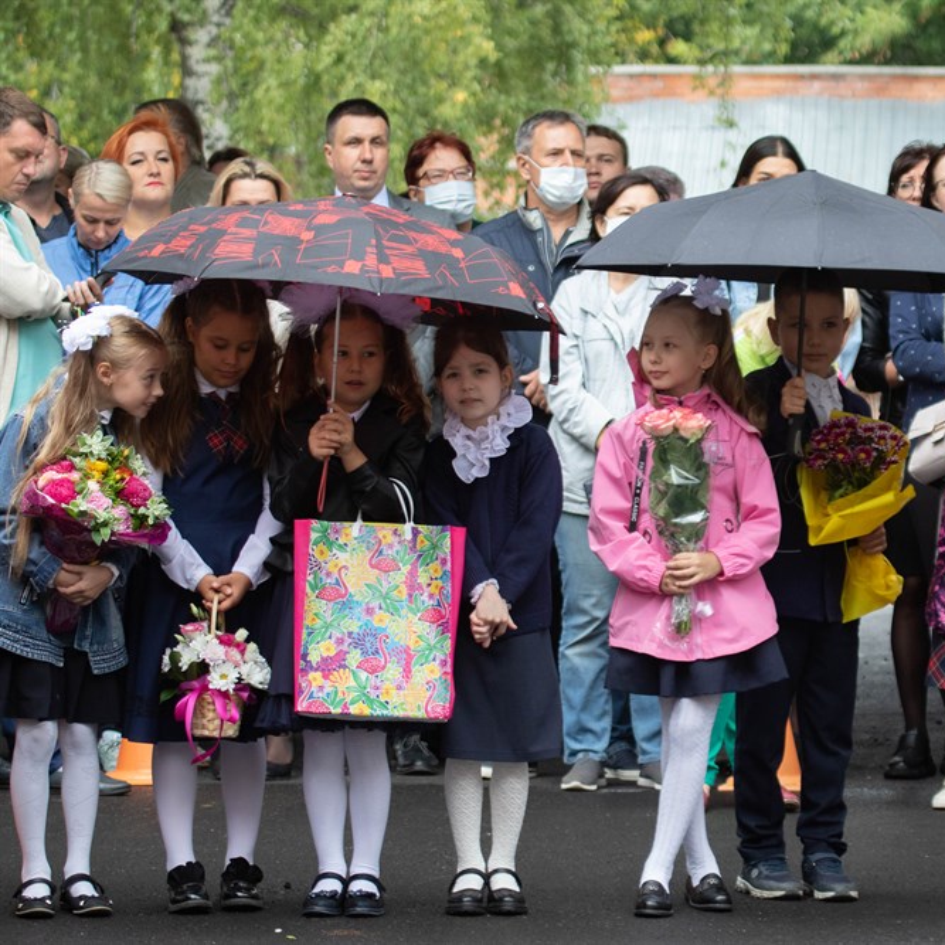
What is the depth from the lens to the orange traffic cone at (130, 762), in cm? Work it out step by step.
Opposite edges: (130, 741), (130, 786)
Physical size across the view ≈ 18.1 cm
Apparent size = 786 - 741 = 45 px
Focal length ≈ 4330 px
Distance from the camera = focal length · physical size / apparent size = 4330 · 18.1 / 45 = 1741.6 cm
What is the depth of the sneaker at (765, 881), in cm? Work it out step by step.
Opposite edges: (735, 884), (804, 885)
Physical size across the view ≈ 21.4 cm
Apparent size = √((804 - 735)² + (885 - 884)²) = 69 px
Distance from the camera = focal length · physical size / apparent size = 4330 · 21.4 / 69 = 1342.9 cm
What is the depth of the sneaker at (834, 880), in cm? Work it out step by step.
Opposite edges: (803, 881), (854, 882)
Physical size across the view ≈ 16.0 cm
Apparent size = √((854 - 803)² + (882 - 881)²) = 51 px
Distance from the camera = focal length · physical size / apparent size = 4330 · 16.0 / 51 = 1358.4 cm
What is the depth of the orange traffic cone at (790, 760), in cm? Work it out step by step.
Opposite edges: (789, 718), (789, 791)
Physical size across the view ≈ 28.6 cm
Apparent size = 791 - 718 = 73 px
Distance from the camera = focal length · physical size / apparent size = 4330 · 28.6 / 73 = 1696.4 cm
